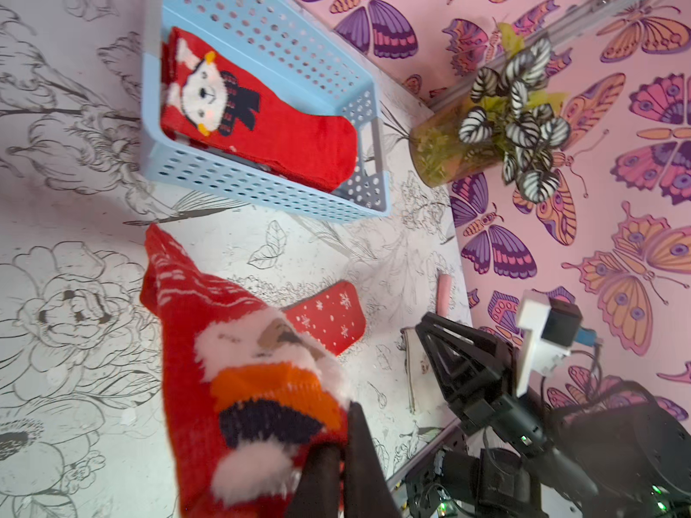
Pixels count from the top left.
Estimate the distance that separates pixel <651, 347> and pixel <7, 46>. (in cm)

approx. 91.5 cm

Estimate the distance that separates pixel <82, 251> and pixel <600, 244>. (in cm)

approx. 79.2 cm

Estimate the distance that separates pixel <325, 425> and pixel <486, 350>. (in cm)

approx. 30.1 cm

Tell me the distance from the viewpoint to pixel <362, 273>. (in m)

approx. 0.461 m

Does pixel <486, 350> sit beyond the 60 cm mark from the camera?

no

